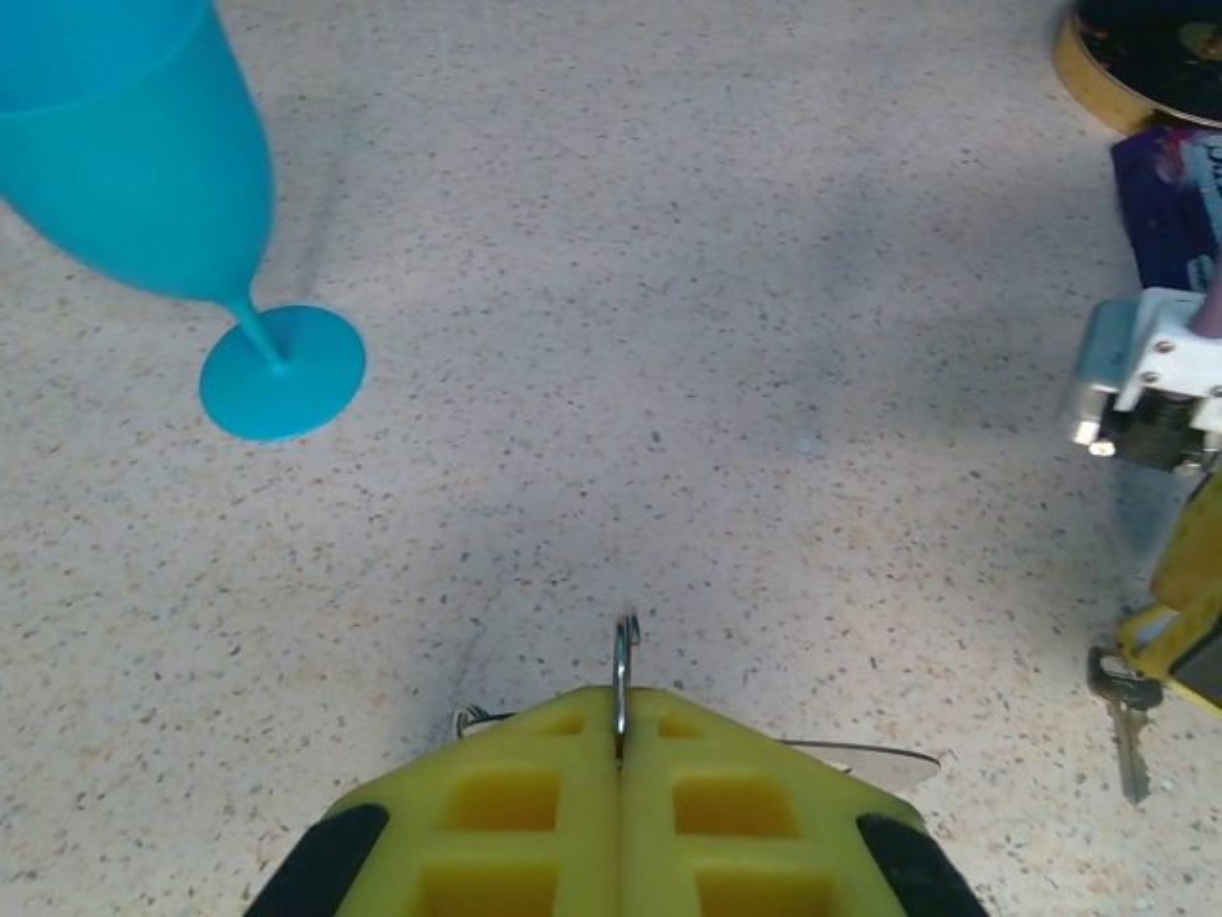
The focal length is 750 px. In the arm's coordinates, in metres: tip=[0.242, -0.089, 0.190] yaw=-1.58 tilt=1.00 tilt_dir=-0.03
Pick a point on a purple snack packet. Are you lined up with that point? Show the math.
Purple snack packet: at (1169, 167)
Going straight down, the gripper lands at: (607, 828)
Offset right in the picture ≈ 0.285 m
Offset up in the picture ≈ 0.306 m
Picture right, in the arm's axes = (cos(yaw), sin(yaw)) = (cos(-1.58), sin(-1.58)) = (-0.009, -1.000)
Picture up, in the arm's axes = (-sin(yaw), cos(yaw)) = (1.000, -0.009)
Move = offset right · picture right + offset up · picture up = 0.285 · (-0.009, -1.000) + 0.306 · (1.000, -0.009) = (0.303, -0.288) m
New position = tip + move = (0.242, -0.089) + (0.303, -0.288) = (0.545, -0.377) m
Length of the move = √(0.303² + (-0.288)²) = 0.418 m
Lined up (within 0.02 m)? 0.418 ≥ 0.02, so no
